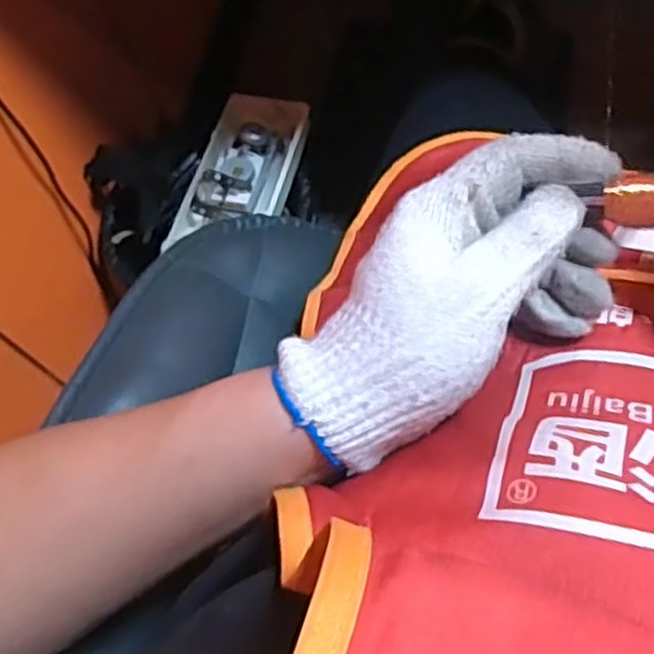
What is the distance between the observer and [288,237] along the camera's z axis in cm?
63.4

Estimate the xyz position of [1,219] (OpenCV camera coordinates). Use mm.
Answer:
(-306, -109, 816)

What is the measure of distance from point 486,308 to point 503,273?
0.015 metres

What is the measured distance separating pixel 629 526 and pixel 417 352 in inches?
3.77

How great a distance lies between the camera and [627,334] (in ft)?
1.127

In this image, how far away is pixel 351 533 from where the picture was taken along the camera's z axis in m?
0.217

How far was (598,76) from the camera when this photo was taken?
1151mm

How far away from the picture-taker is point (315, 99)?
1.407 m

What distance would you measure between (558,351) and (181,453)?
163 millimetres

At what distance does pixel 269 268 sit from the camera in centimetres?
60.1

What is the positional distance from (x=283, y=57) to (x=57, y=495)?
115.4 centimetres

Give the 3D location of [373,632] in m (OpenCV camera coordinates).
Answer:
(0.012, 0.069, 0.193)

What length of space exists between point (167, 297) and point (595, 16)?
102.9 cm

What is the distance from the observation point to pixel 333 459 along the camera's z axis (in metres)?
0.324

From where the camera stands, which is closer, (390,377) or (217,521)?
(390,377)

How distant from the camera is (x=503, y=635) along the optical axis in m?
0.198

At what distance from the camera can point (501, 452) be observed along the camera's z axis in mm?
292

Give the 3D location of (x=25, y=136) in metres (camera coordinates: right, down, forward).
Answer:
(-0.290, -0.192, 0.820)

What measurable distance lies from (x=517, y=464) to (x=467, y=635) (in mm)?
93
